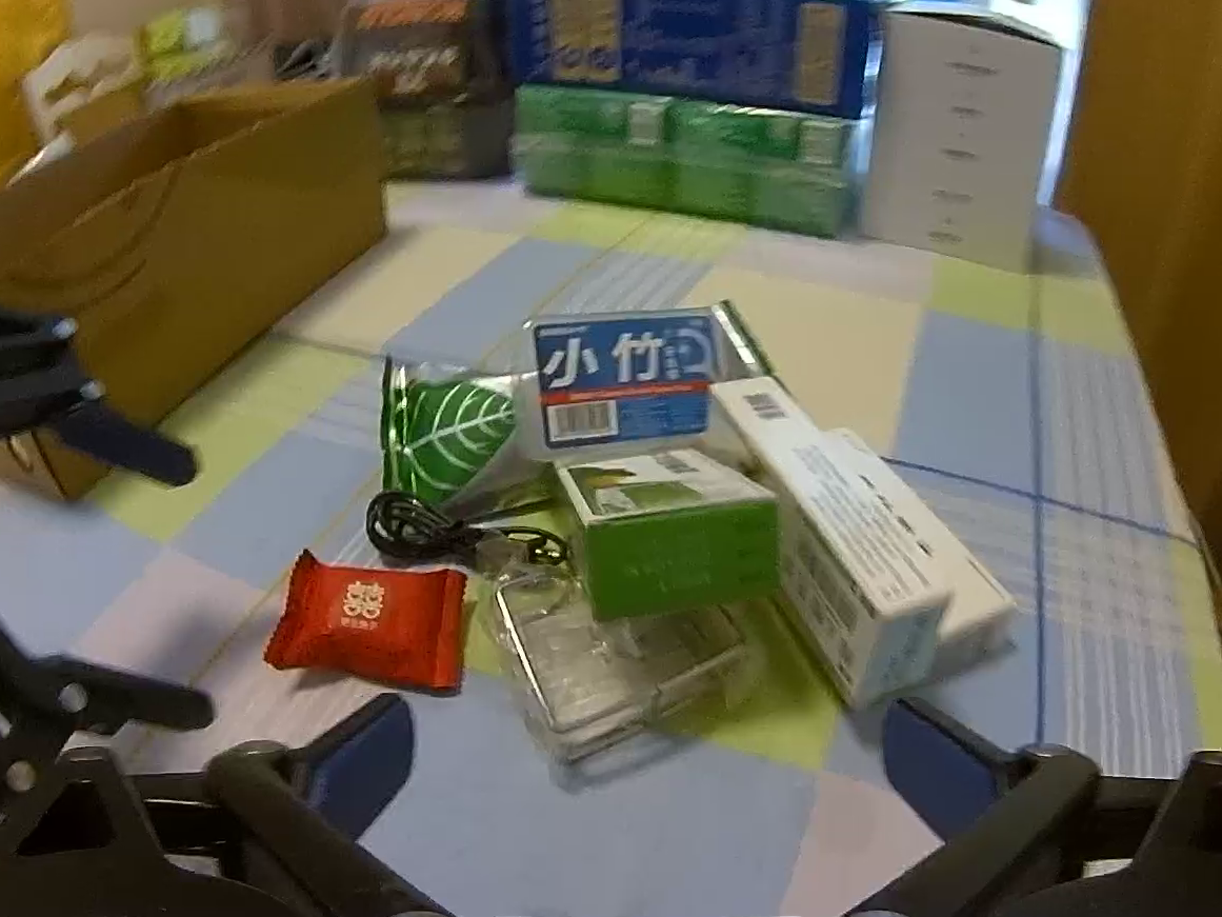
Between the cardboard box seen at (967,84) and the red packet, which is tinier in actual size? red packet
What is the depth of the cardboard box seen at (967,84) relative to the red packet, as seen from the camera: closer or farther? farther
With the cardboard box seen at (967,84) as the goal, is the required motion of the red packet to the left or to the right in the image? right
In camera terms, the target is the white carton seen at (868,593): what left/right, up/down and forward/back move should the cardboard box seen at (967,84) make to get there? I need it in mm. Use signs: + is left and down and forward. (+155, +312, -228)
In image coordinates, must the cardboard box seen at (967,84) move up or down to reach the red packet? down
